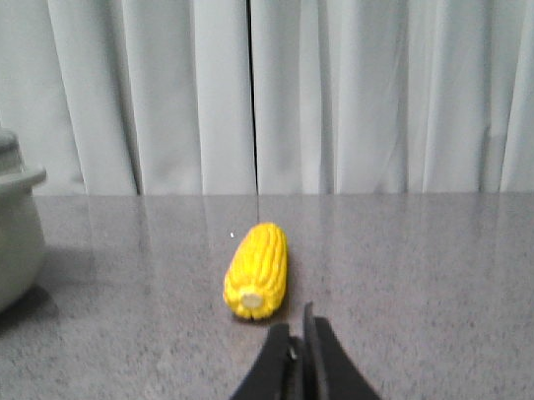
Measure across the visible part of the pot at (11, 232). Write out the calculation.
Physical span: about 14.7 cm
Edge pixels: (12, 133), (12, 301)
Span in pixels = 301 - 133 = 168 px
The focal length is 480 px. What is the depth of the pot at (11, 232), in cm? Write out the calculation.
Distance from the camera = focal length * physical span / span in pixels = 480 * 14.7 / 168 = 42.0 cm
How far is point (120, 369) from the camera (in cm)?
34.2
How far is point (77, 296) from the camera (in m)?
0.456
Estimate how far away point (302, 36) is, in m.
0.717
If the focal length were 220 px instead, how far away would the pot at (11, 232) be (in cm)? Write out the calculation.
Distance from the camera = focal length * physical span / span in pixels = 220 * 14.7 / 168 = 19.2 cm
